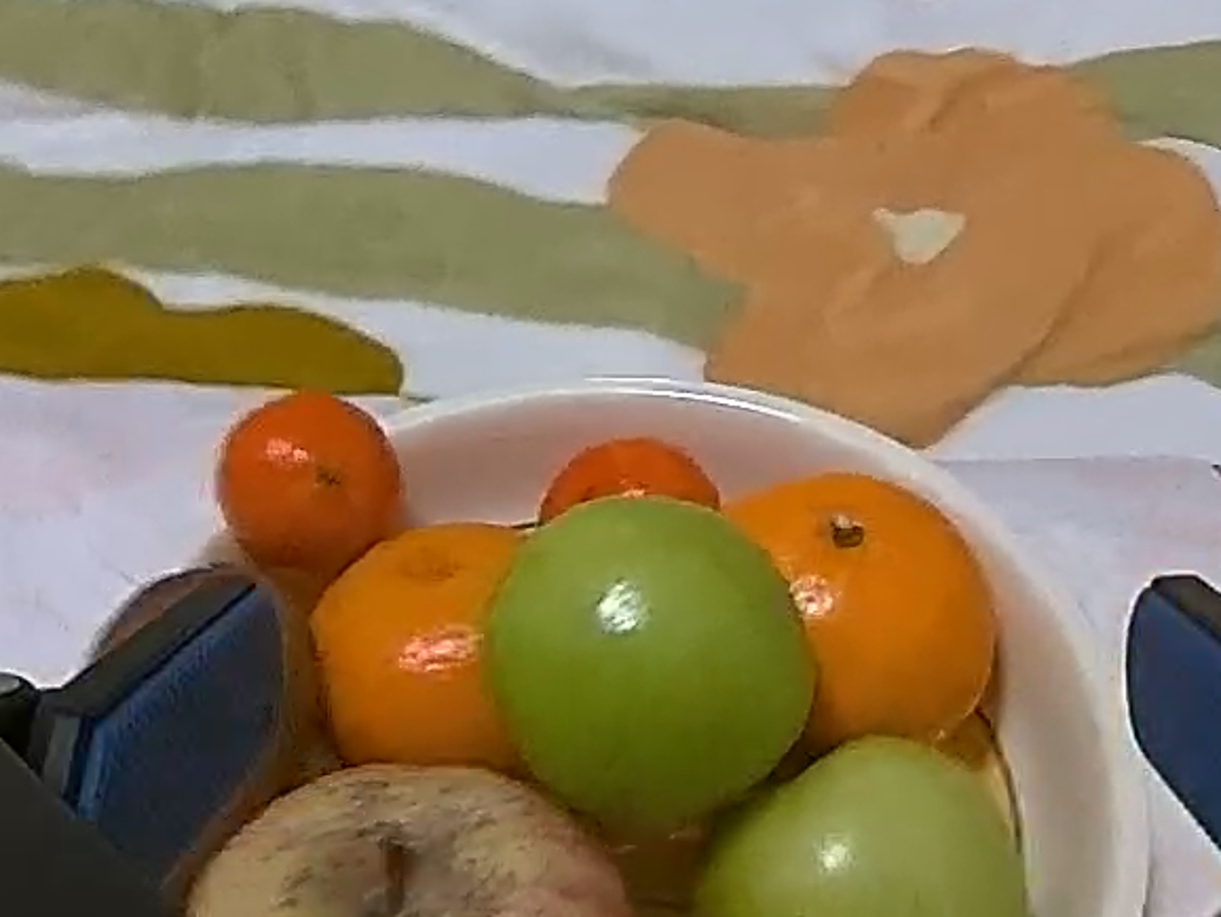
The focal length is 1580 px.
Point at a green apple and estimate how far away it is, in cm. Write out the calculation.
Location: (641, 639)
Endpoints: (585, 506), (712, 810)
Size in pixels = √((712 - 585)² + (810 - 506)²) = 329 px
Physical size ≈ 5.2 cm
Distance = focal length · physical size / size in pixels = 1580 · 5.2 / 329 = 25.0 cm
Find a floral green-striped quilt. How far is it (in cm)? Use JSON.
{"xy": [1074, 47], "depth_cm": 77.5}
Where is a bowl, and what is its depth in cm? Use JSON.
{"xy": [476, 457], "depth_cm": 33.8}
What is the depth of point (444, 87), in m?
0.79
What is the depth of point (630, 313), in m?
0.67
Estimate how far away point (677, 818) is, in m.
0.24
